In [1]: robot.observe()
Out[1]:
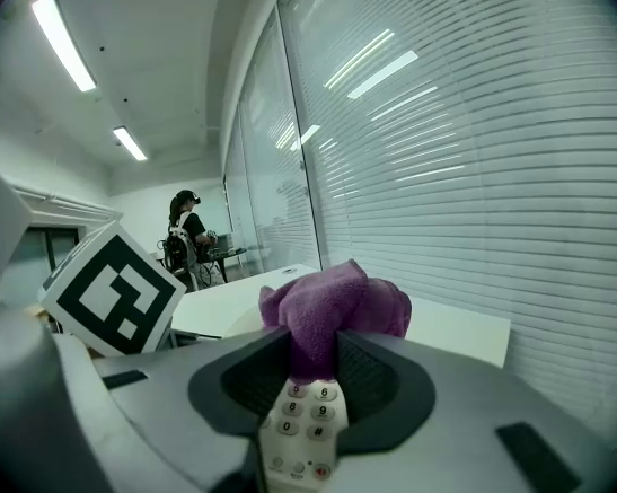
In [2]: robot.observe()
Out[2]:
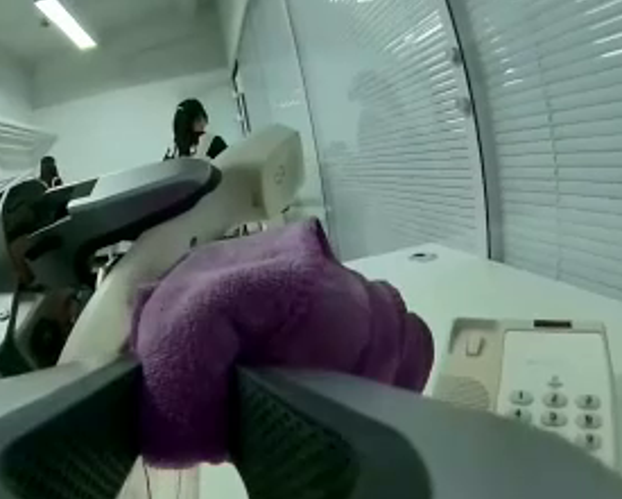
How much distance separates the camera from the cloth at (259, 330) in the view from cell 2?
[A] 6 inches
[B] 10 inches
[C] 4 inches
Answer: C
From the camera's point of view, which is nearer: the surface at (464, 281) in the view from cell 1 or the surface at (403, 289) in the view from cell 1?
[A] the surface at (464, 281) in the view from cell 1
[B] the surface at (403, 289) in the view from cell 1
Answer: A
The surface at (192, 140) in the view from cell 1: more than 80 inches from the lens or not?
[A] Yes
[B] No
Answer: A
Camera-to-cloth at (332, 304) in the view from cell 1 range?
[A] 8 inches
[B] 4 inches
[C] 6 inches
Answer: B
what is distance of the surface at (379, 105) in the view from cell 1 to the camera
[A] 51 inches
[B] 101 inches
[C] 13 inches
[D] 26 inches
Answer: C
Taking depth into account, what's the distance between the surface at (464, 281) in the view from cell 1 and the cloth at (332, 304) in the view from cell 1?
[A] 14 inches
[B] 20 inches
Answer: A
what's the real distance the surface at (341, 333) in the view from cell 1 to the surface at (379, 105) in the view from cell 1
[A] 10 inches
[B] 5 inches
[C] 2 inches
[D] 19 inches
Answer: D
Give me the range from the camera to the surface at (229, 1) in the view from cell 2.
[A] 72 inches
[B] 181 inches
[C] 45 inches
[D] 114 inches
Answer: D
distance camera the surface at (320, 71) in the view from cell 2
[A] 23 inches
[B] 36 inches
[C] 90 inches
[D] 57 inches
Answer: D
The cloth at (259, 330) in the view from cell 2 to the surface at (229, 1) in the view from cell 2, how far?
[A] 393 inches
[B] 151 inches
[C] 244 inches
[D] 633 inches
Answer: B
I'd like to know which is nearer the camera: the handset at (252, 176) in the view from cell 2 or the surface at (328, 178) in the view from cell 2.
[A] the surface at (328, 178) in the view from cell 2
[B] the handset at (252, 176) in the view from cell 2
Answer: B
